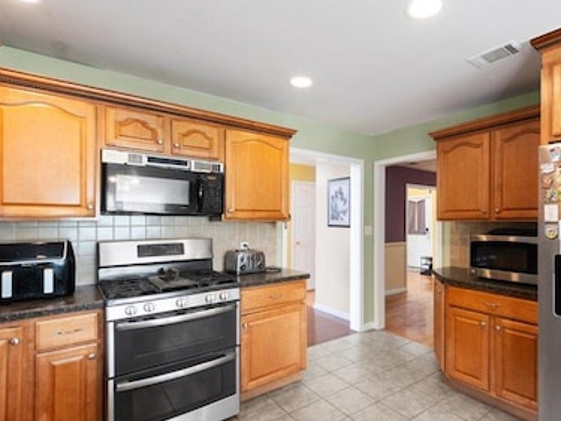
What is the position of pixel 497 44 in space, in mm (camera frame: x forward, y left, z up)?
(1947, -1352, 1029)

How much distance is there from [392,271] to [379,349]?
2.70 m

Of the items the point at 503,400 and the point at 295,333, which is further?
the point at 295,333

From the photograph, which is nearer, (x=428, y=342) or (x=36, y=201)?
(x=36, y=201)

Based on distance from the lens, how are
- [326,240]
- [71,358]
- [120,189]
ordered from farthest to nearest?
[326,240] > [120,189] > [71,358]

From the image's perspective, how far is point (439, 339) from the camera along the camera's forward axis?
2809mm

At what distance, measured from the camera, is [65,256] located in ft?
7.77

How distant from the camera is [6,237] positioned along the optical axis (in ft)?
8.34

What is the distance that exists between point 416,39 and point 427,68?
1.42ft

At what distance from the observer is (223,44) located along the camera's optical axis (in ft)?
7.51

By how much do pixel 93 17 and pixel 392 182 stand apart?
199 inches

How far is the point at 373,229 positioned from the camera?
4.21m

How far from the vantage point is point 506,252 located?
245 centimetres

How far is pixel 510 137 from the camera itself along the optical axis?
240 cm

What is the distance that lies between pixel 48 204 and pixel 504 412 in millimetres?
3305

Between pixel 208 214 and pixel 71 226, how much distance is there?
88 cm

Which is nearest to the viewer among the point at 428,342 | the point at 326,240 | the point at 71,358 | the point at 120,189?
the point at 71,358

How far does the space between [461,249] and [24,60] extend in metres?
3.77

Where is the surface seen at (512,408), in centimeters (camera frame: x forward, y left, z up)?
(219, -164, -139)

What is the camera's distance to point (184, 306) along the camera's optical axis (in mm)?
2358

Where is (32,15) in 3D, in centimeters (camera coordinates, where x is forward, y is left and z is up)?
(217, 129, 105)

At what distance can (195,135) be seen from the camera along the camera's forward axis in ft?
9.21

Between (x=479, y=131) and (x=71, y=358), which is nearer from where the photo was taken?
(x=71, y=358)
